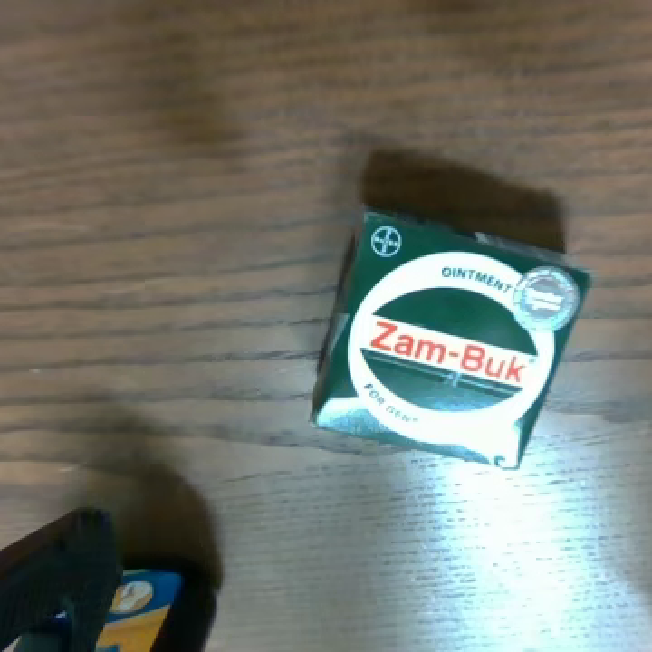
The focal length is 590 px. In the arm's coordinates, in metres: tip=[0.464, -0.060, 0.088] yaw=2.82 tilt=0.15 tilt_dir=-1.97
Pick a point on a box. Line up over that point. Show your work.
Box: pixel (459, 301)
Going straight down, the gripper lands at: (375, 375)
Gap right in the picture ≈ 0.022 m
Gap up in the picture ≈ 0.021 m
Picture right, in the arm's axes = (cos(yaw), sin(yaw)) = (cos(2.82), sin(2.82)) = (-0.949, 0.316)
Picture up, in the arm's axes = (-sin(yaw), cos(yaw)) = (-0.316, -0.949)
Move = gap right × picture right + gap up × picture up = 0.022 × (-0.949, 0.316) + 0.021 × (-0.316, -0.949) = (-0.028, -0.013) m
New position = tip + move = (0.464, -0.060) + (-0.028, -0.013) = (0.436, -0.073) m
Distance to move = √((-0.028)² + (-0.013)²) = 0.031 m
Already lined up (within 0.02 m)? 0.031 ≥ 0.02, so no
